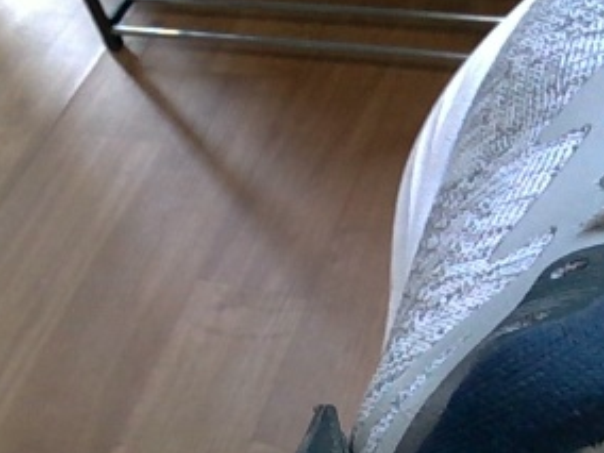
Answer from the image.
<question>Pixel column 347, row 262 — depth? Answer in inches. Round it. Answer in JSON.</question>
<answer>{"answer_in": 30}</answer>
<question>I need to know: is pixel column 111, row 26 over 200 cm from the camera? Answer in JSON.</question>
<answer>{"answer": false}</answer>
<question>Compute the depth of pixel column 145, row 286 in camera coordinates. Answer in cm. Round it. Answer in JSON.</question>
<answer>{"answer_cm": 78}</answer>
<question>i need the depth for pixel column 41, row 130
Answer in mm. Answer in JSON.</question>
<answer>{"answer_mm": 969}</answer>
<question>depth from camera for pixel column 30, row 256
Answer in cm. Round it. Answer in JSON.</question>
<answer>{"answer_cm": 84}</answer>
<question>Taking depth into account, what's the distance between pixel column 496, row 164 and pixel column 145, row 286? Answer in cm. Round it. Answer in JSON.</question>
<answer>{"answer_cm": 68}</answer>
